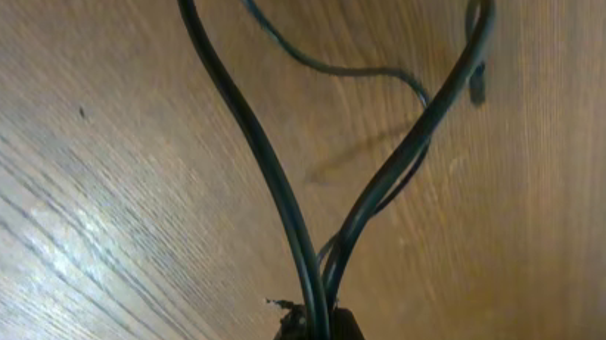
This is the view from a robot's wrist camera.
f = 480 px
depth at point x=182, y=111 (m) ... 0.213
closer: point x=507, y=105 or point x=118, y=252 ... point x=118, y=252
point x=416, y=93 camera depth (m) ... 0.256
more distant of point x=419, y=81 / point x=180, y=320 ... point x=180, y=320
